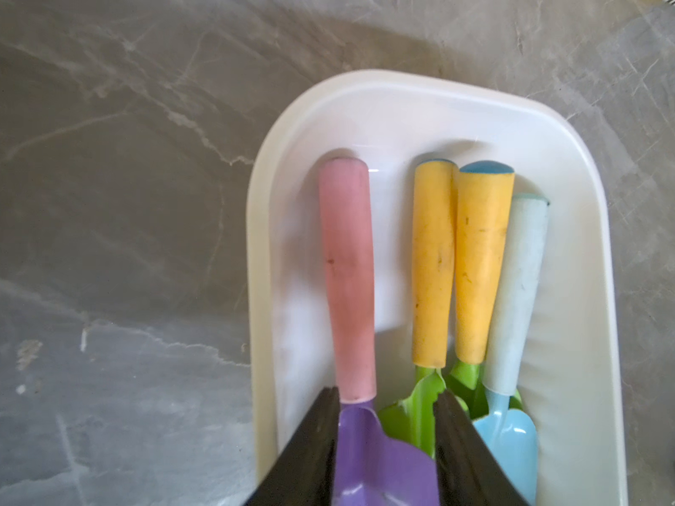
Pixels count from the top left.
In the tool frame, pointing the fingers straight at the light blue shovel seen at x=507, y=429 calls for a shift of 7.3 centimetres to the right and 7.3 centimetres down.
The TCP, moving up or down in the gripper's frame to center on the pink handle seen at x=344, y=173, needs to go 5.7 centimetres up.
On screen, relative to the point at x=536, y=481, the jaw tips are higher.
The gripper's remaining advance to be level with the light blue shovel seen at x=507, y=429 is 3.8 centimetres.
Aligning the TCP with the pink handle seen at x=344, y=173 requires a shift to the left.
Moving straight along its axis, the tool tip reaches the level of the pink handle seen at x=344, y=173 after 6.7 centimetres.
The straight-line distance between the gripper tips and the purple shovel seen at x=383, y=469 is 4.1 centimetres.
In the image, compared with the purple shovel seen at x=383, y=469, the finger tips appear higher.
